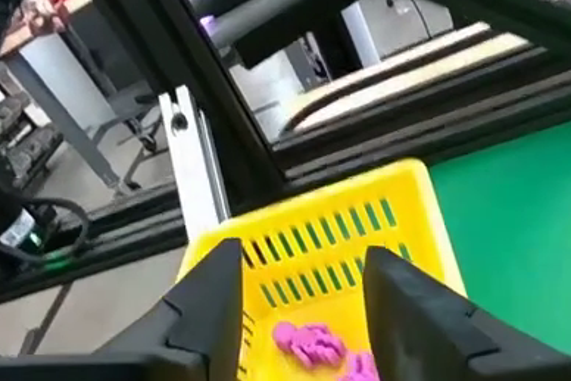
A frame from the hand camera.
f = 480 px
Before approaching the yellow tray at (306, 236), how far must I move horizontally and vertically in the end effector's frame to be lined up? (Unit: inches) 0.3in right, 1.5in down
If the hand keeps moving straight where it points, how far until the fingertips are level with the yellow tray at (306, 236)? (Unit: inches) 3.6in
